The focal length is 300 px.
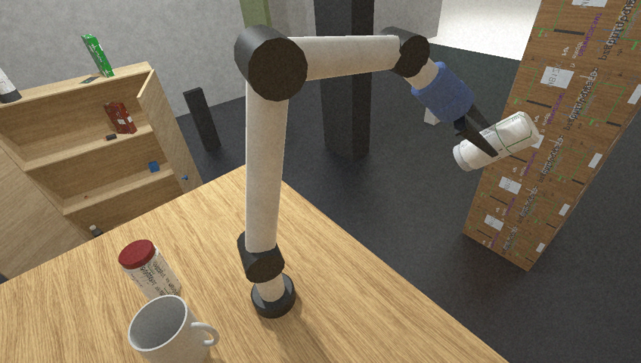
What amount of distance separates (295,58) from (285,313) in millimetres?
469

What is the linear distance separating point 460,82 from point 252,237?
0.442m

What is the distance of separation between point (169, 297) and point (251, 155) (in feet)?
1.024

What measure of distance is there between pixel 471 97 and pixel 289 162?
1945mm

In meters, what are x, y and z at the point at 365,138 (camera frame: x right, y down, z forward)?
(0.346, -0.335, 2.311)

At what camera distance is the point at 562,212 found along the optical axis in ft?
4.135

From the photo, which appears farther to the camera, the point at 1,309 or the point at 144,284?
the point at 1,309

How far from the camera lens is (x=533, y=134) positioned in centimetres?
55.1

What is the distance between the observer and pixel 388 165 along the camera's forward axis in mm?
2288

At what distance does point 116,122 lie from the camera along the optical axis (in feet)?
5.329

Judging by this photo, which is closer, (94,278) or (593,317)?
(94,278)

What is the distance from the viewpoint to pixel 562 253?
1591mm

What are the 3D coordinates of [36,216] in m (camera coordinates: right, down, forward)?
(-1.437, 0.178, 1.519)

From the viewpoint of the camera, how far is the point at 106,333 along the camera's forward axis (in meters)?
0.584

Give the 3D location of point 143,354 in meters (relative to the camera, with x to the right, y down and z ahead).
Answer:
(-0.268, 0.261, 0.453)

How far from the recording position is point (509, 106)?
122.7 cm

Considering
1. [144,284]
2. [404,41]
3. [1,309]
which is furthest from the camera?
[1,309]

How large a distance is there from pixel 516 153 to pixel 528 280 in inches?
26.32

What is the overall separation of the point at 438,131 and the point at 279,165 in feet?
8.114

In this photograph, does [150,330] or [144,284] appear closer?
[150,330]

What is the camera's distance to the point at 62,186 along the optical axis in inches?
68.09

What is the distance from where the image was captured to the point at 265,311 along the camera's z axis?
0.562 meters

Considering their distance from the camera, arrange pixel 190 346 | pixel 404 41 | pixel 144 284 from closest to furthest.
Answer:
pixel 404 41 < pixel 190 346 < pixel 144 284
